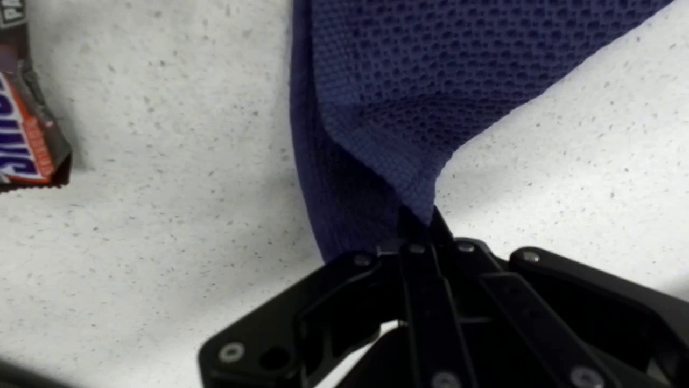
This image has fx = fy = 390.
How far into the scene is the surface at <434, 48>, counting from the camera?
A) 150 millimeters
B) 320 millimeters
A
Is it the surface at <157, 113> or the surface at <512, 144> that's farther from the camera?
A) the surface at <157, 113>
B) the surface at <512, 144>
B
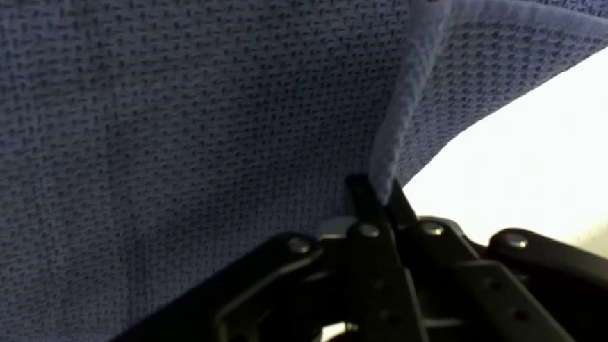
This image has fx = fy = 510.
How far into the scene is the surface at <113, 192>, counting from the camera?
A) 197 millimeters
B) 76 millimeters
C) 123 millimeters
A
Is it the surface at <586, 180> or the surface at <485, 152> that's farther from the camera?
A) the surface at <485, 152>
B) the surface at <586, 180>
B
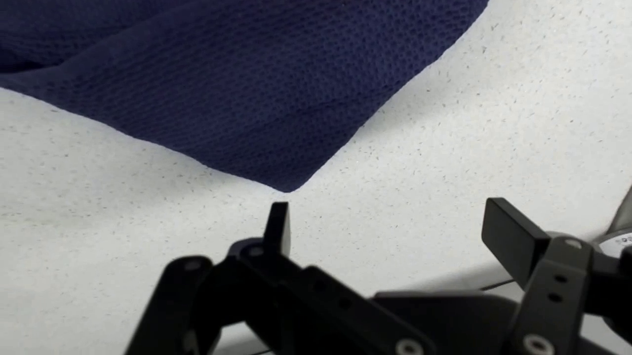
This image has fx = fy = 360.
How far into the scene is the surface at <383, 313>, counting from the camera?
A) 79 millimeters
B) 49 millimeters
A
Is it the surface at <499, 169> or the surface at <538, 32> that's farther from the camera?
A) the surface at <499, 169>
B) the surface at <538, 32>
A
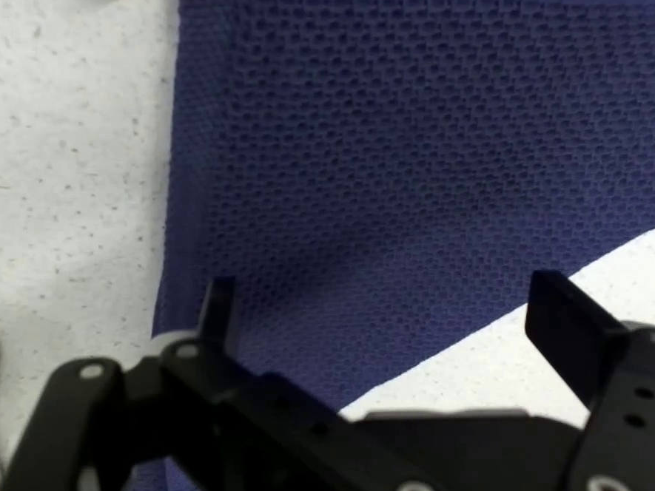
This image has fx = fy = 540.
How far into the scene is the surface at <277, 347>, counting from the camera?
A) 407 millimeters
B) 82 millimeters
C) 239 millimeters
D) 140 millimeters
C
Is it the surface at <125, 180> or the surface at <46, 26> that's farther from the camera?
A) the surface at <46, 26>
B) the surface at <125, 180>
B
